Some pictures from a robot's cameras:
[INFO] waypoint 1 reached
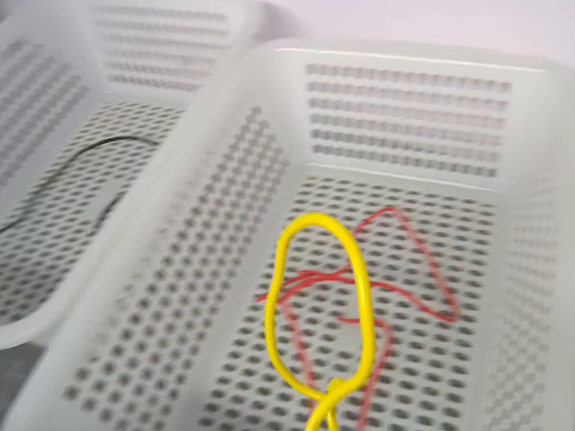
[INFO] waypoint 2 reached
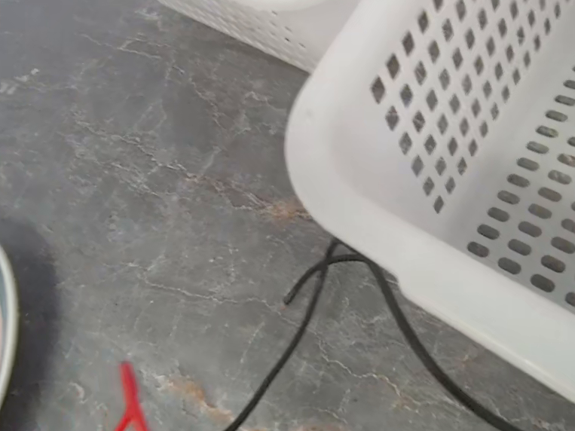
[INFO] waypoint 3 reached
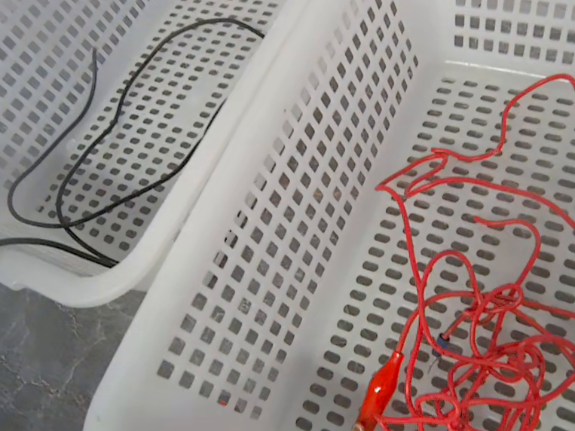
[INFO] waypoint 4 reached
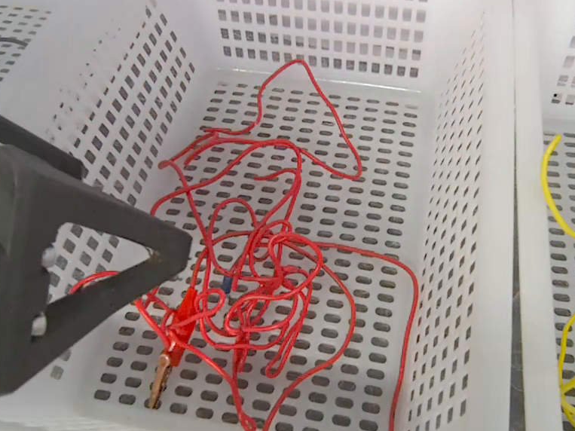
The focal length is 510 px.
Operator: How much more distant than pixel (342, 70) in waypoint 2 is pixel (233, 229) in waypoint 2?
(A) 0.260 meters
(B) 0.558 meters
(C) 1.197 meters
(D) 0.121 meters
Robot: D
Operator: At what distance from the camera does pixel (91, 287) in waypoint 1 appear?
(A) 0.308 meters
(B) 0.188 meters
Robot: A
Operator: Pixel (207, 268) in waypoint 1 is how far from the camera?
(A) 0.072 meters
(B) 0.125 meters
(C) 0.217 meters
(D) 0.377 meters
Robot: D
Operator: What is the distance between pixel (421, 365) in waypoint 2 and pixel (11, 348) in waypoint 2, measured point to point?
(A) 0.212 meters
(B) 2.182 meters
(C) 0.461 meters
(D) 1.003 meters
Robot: A
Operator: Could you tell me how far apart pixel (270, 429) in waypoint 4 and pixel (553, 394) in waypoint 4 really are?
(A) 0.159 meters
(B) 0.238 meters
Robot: A
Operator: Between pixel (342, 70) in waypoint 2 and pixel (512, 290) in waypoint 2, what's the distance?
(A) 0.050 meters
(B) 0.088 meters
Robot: B
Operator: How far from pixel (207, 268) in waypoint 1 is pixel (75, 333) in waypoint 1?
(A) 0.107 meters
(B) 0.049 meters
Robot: A
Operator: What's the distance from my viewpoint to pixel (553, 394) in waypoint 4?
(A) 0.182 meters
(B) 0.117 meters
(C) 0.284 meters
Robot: A
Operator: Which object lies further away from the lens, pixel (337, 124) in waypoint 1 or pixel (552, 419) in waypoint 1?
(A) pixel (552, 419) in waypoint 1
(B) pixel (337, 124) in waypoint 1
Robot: B
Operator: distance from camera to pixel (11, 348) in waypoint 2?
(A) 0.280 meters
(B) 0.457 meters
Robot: A
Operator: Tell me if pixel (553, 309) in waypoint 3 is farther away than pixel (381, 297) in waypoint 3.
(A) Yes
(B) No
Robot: B
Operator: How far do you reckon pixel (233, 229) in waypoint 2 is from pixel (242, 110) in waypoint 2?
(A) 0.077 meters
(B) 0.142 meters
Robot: A
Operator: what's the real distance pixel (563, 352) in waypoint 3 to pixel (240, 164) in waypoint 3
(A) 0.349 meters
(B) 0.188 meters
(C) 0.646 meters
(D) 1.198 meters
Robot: B
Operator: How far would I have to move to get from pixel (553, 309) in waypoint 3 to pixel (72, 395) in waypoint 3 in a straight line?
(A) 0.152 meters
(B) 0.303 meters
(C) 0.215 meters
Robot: B
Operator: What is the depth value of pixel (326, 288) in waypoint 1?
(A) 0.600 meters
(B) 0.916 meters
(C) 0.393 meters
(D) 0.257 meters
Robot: C
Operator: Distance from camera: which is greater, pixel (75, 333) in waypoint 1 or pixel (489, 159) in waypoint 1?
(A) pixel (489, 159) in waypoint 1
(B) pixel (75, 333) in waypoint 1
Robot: A
